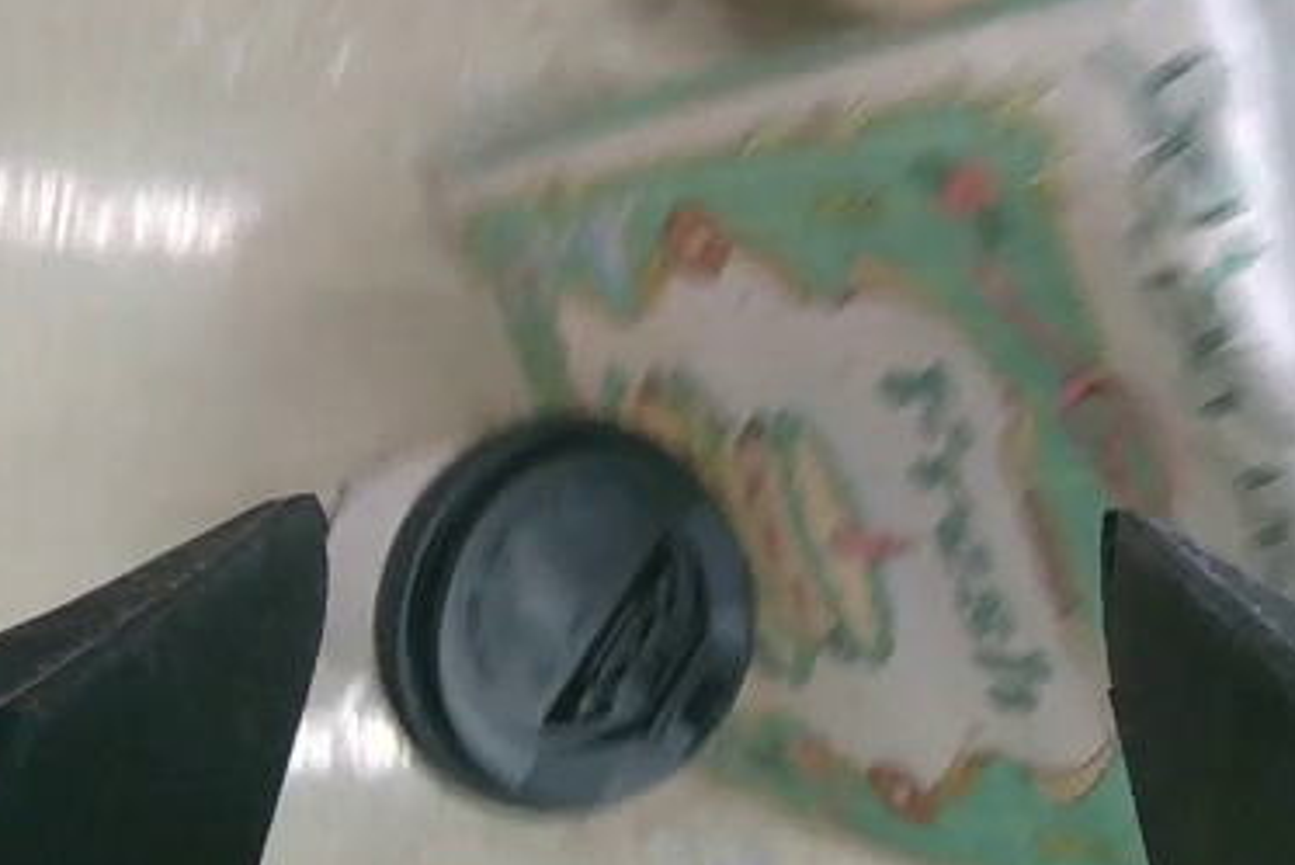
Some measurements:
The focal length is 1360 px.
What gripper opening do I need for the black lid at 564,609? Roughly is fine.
Approximately 3 inches.
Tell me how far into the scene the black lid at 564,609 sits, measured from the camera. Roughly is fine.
Approximately 12 inches.
